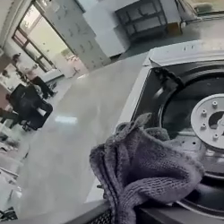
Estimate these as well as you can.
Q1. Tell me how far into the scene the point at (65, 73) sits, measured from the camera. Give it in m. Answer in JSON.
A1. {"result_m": 4.17}

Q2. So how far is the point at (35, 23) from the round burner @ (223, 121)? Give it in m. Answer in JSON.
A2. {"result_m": 5.13}

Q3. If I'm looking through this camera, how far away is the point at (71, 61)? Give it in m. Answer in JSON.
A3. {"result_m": 4.10}

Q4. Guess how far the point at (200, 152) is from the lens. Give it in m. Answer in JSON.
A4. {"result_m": 0.11}

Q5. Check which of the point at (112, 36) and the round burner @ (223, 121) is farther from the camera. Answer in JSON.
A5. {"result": "point at (112, 36)"}

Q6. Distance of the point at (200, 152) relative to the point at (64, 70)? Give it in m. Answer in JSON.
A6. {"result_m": 4.48}

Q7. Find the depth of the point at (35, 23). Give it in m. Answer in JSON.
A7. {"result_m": 3.67}

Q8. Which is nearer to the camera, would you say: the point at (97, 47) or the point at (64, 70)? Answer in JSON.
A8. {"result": "point at (97, 47)"}

